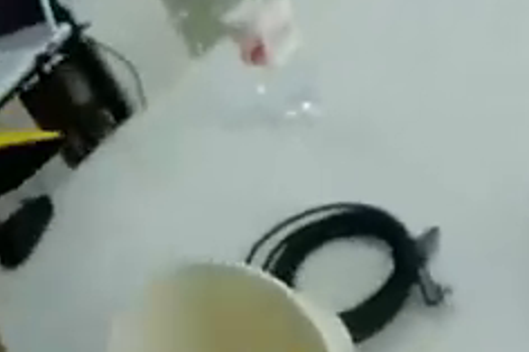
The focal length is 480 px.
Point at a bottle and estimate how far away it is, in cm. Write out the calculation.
Position in the image: (256, 10)
Endpoints: (231, 39), (292, 15)
Size in the image = √((292 − 231)² + (39 − 15)²) = 66 px
Actual size ≈ 5.7 cm
Depth = focal length × actual size / size in the image = 480 × 5.7 / 66 = 41.5 cm
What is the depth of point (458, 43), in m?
0.46
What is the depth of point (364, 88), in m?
0.46
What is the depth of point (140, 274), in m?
0.36
